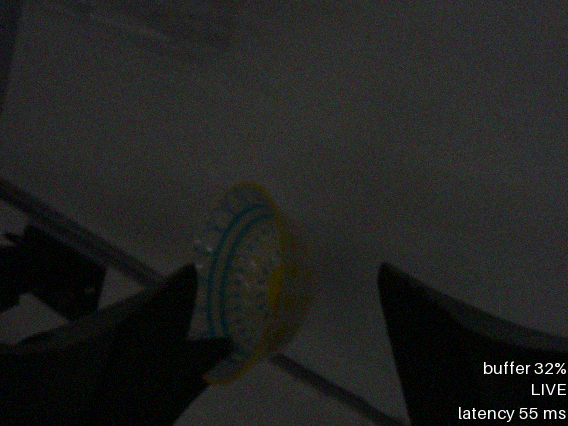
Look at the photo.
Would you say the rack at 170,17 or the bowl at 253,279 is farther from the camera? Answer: The rack.
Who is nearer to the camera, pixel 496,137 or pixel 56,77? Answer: Pixel 496,137.
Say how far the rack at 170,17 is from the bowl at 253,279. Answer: About 11.4 inches.
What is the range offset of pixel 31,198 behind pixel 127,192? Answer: About 3.6 inches.
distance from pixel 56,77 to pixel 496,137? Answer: About 25.3 inches.
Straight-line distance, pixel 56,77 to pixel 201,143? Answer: About 12.6 inches.
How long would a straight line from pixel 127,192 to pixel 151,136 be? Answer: About 3.6 inches.
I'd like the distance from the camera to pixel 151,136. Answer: About 19.2 inches.
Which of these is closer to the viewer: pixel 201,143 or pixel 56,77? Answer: Pixel 201,143.
